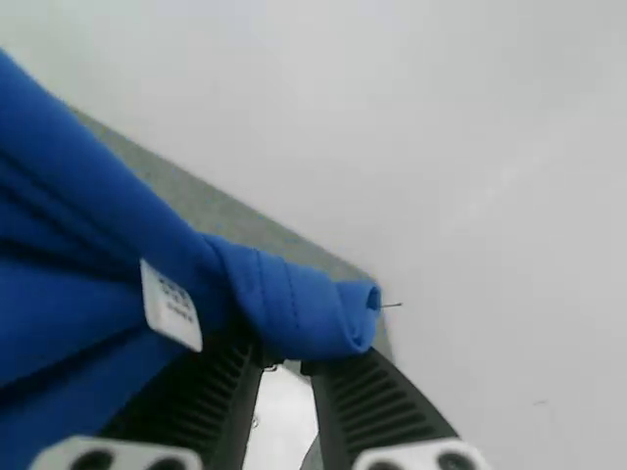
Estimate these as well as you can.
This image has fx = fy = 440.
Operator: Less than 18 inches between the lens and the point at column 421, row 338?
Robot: no
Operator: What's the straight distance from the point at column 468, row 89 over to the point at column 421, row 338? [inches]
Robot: 16 inches
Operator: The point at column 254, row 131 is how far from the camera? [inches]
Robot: 26 inches
